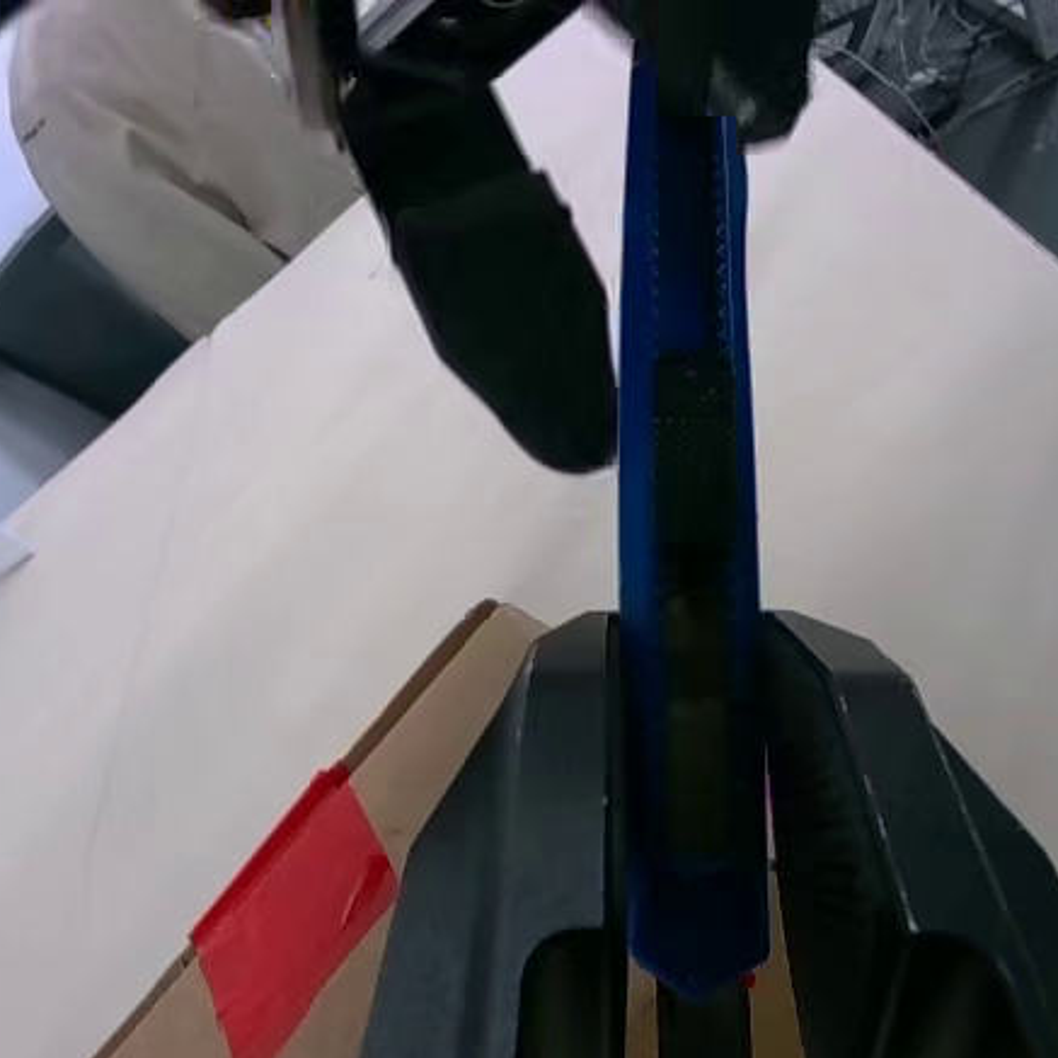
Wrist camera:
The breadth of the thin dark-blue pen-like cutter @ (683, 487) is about 0.5 in.
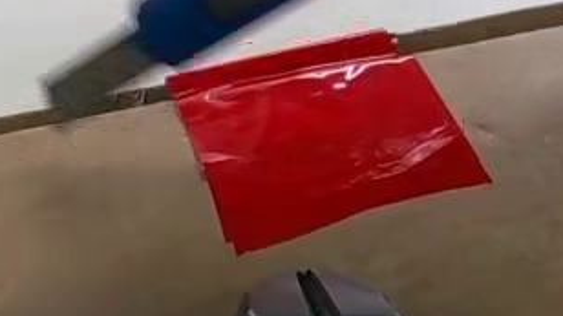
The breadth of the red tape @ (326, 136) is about 1.9 in.
